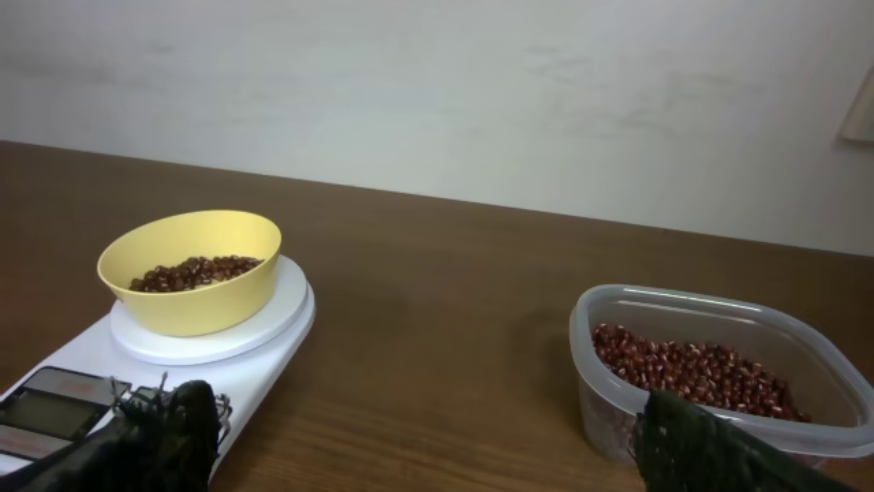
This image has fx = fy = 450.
Q: Tell me the sideways distance I'd have to cover to line up with the scale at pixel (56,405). [centimetres] No need to be exact.
A: left by 24
Q: By how much, and which way, is the pale yellow bowl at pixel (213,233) off to the side of the gripper (centimetres)? No need to be exact.
A: left by 19
Q: From this vantage point, how far off is the pale yellow bowl (centimetres)? No need to be exact. Digits only.
A: 37
Q: How far back from the lens is the scale (centimetres)? No need to be exact. Digits only.
A: 27
